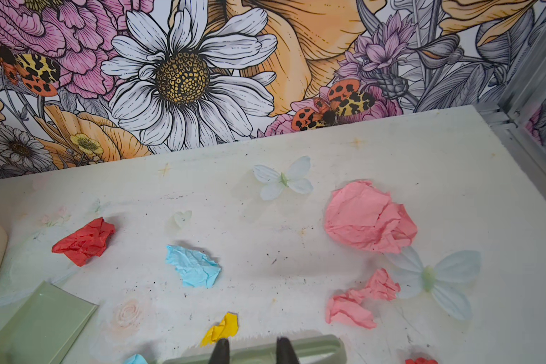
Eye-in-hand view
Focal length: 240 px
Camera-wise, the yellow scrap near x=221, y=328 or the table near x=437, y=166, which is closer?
yellow scrap
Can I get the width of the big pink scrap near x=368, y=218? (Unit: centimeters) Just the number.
8
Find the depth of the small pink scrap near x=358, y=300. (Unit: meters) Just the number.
0.28
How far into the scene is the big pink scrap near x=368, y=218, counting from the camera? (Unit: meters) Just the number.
0.31
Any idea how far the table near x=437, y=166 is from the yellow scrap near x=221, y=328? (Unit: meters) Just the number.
0.39
